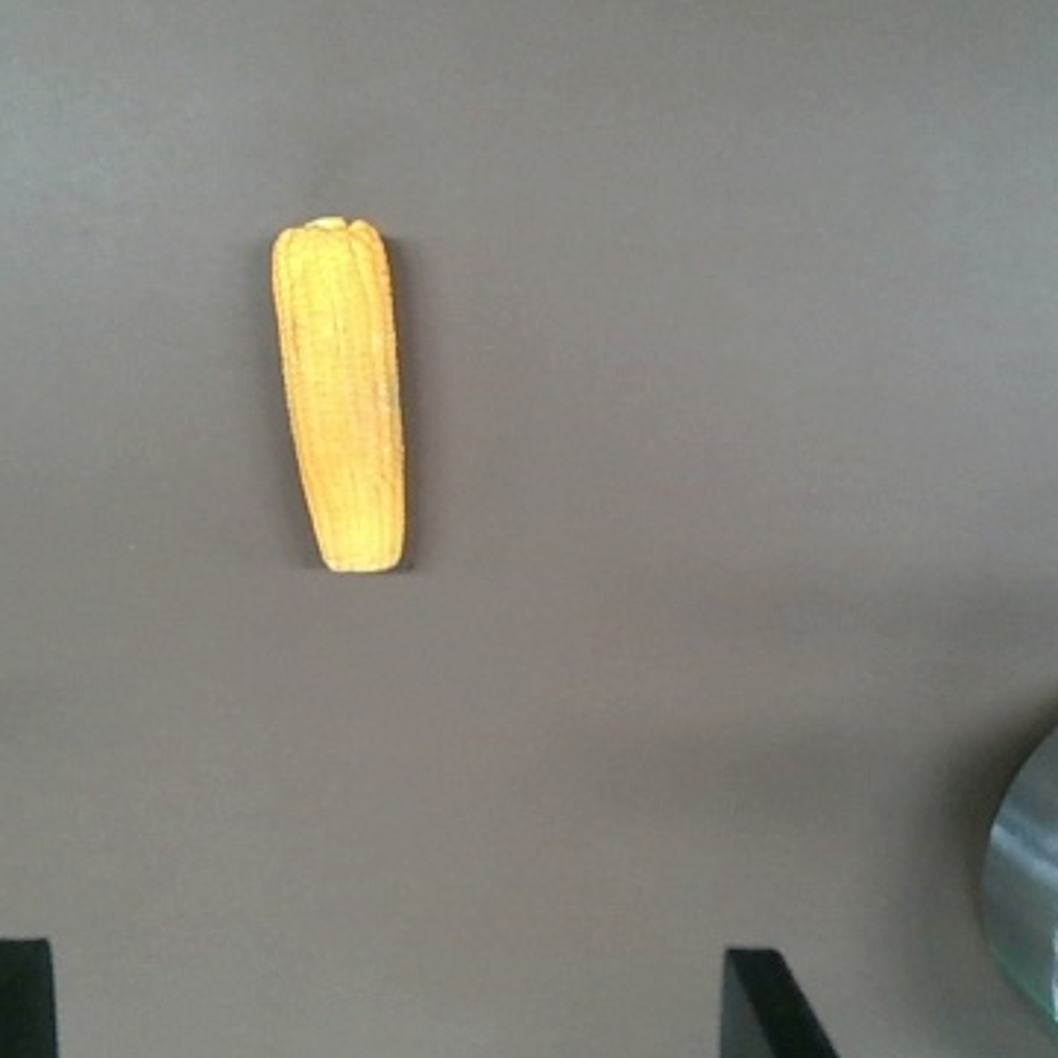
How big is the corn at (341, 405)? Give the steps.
Real span: about 15.5 cm
Opposite edges: (326, 218), (356, 571)
Apparent span = sqrt((356 - 326)^2 + (571 - 218)^2) = 354 px
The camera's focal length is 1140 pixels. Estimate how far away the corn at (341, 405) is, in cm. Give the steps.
Distance = focal length * real span / apparent span = 1140 * 15.5 / 354 = 49.9 cm
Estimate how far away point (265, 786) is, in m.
0.574
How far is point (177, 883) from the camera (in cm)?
58.5
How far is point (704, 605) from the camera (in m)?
0.552
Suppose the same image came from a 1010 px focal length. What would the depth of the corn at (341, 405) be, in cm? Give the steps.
Distance = focal length * real span / apparent span = 1010 * 15.5 / 354 = 44.2 cm
